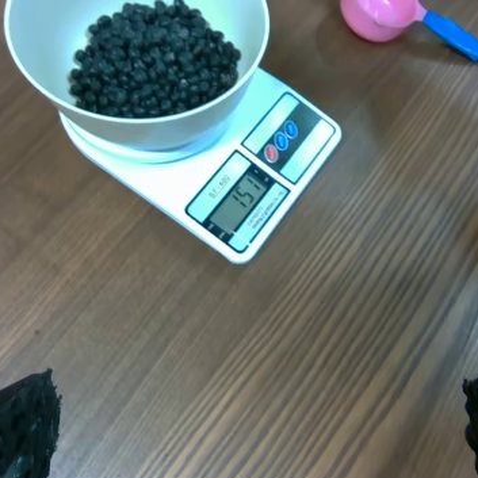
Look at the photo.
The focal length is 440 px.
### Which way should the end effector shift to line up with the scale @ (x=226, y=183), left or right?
left

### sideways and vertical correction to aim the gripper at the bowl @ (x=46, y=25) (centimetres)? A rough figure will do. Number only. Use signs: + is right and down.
[-16, -8]

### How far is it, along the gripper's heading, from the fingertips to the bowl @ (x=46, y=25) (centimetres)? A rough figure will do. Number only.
27

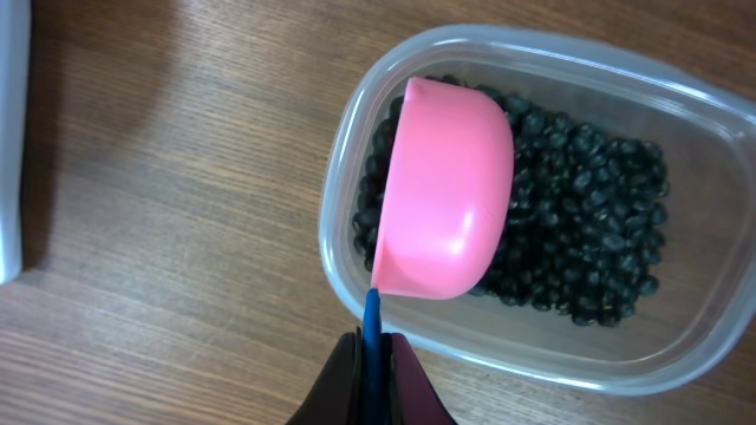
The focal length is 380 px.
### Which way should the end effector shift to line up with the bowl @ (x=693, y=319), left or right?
right

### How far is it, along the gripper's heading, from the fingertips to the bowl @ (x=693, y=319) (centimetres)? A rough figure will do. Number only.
10

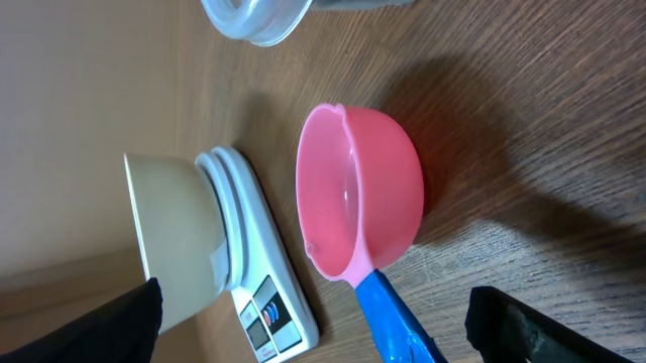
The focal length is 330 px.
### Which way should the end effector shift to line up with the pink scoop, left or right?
right

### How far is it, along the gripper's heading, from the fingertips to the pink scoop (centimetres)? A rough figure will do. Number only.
8

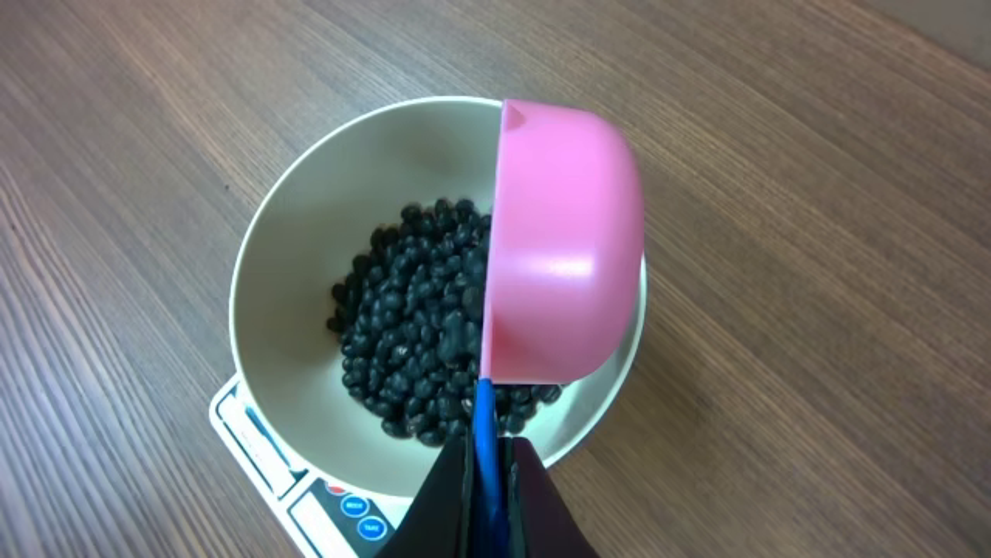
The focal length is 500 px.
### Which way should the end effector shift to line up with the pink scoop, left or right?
right

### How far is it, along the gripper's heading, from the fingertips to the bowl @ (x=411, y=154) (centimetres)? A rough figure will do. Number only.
18

